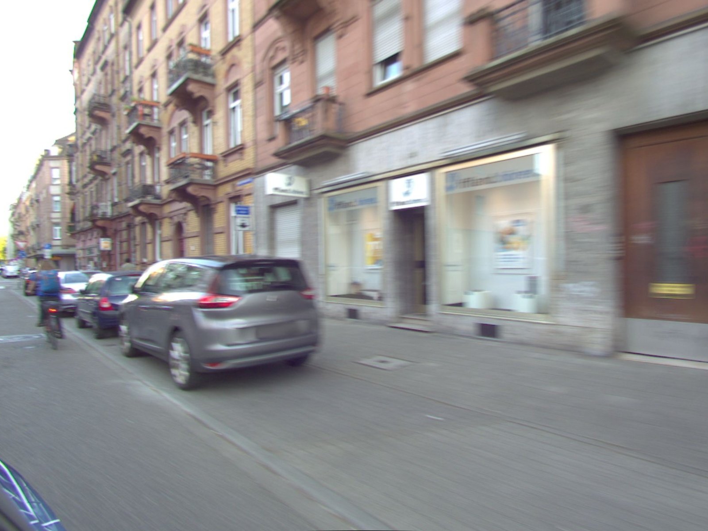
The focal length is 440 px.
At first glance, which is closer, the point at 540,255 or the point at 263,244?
the point at 540,255

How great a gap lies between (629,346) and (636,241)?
1404 millimetres

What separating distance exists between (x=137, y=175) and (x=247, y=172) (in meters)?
13.8

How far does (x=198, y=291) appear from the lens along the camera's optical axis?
5272mm

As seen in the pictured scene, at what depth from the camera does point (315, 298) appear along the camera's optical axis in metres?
5.94

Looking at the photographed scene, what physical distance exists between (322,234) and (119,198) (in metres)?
21.8

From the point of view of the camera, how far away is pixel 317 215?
439 inches

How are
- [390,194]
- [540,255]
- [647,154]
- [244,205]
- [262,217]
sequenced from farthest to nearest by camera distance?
[244,205] > [262,217] > [390,194] > [540,255] > [647,154]

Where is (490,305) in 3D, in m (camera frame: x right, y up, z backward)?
(2.47, -0.70, -7.90)

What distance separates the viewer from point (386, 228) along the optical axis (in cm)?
925

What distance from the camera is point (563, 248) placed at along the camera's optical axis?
20.7 ft

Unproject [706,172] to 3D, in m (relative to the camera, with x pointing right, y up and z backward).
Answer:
(4.39, 1.13, -5.38)

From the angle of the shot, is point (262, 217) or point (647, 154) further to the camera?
point (262, 217)

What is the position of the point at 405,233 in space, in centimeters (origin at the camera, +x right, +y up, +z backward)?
(109, 65, -933)

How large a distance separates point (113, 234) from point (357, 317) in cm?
2463

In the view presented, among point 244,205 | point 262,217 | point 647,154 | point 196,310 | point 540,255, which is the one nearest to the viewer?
point 196,310

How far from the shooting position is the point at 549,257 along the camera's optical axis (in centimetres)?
731

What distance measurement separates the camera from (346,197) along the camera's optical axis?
11.1 meters

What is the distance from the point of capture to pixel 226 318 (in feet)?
16.6

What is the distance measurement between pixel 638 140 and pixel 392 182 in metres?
4.41

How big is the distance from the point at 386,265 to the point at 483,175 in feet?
10.4

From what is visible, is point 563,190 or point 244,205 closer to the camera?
point 563,190

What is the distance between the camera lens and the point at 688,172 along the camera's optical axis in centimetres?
547
